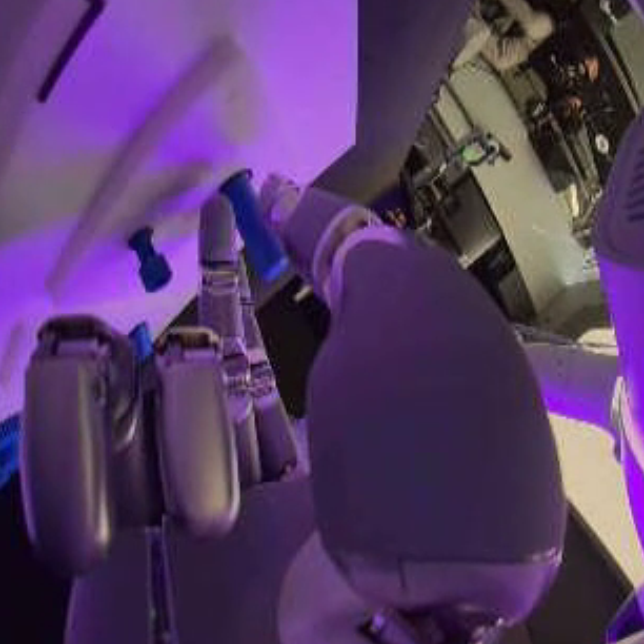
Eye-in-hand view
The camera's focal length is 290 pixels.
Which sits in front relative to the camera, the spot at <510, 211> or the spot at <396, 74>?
the spot at <396, 74>
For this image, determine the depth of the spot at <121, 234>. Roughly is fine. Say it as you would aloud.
nine centimetres
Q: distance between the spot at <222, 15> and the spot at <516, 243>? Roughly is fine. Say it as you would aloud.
two hundred ninety-four centimetres
